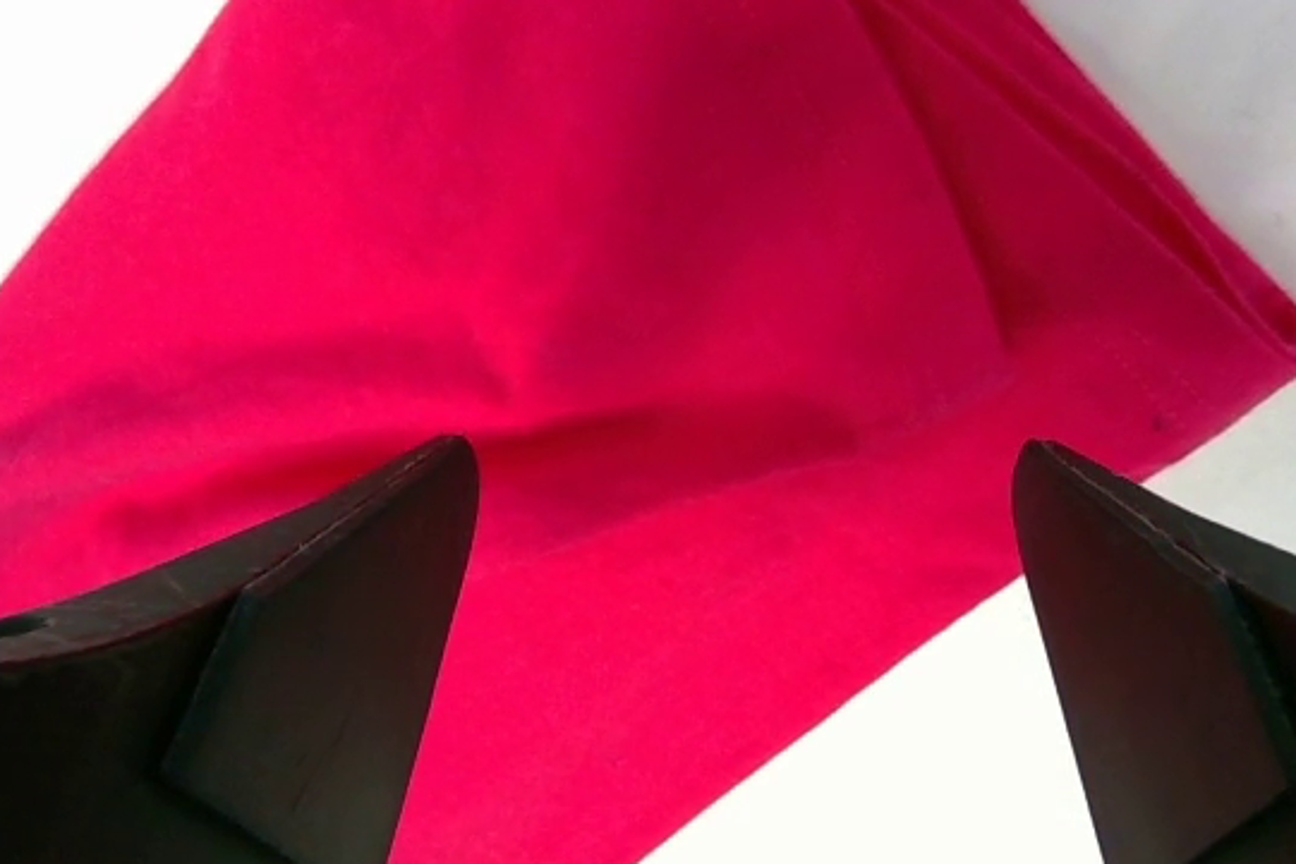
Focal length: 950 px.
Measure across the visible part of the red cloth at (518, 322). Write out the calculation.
True span ≈ 19.0 cm
Endpoints: (230, 4), (852, 691)
Apparent span = √((852 - 230)² + (691 - 4)²) = 927 px
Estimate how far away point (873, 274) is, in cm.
17.0
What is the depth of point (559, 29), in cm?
15.5
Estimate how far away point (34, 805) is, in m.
0.060
